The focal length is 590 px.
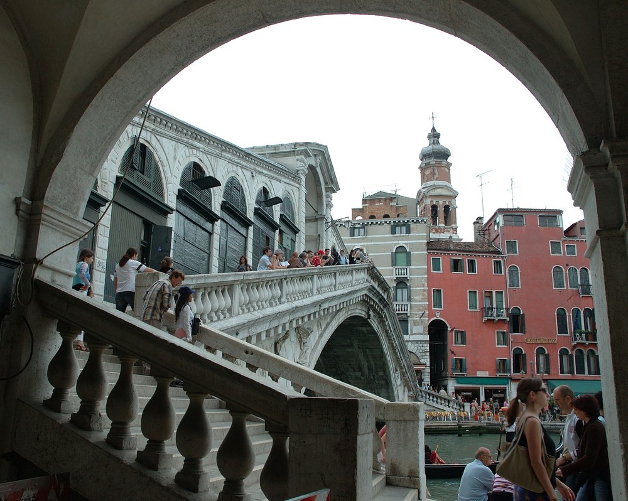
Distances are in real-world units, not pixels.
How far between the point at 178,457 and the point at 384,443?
12.7 ft

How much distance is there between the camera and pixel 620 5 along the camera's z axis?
308cm

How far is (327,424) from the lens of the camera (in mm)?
2562

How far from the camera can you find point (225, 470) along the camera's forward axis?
2.68 m

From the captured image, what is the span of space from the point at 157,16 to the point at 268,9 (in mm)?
731

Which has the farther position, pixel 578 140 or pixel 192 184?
pixel 192 184

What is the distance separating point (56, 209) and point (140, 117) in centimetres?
874

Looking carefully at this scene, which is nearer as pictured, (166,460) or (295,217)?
(166,460)

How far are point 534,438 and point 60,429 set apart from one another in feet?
8.79

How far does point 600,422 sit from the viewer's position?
414 centimetres

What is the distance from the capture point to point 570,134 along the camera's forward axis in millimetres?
3402

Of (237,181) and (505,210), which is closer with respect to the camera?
(237,181)

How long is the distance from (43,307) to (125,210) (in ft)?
26.6

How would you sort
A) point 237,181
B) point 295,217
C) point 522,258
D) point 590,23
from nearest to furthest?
point 590,23, point 237,181, point 295,217, point 522,258

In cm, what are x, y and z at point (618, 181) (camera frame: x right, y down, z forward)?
(160, -36, 307)

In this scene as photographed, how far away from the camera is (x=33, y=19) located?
146 inches

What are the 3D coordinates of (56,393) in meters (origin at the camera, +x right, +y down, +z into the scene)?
(-1.44, 0.80, 3.28)

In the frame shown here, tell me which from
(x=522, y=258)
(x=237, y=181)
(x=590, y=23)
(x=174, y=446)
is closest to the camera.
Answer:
(x=590, y=23)

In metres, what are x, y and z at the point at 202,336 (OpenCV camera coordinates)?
(-1.31, 1.01, 6.91)

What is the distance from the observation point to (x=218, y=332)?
7.00 m

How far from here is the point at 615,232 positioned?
3.06 m

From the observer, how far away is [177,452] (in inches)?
145

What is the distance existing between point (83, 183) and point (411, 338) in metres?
38.4
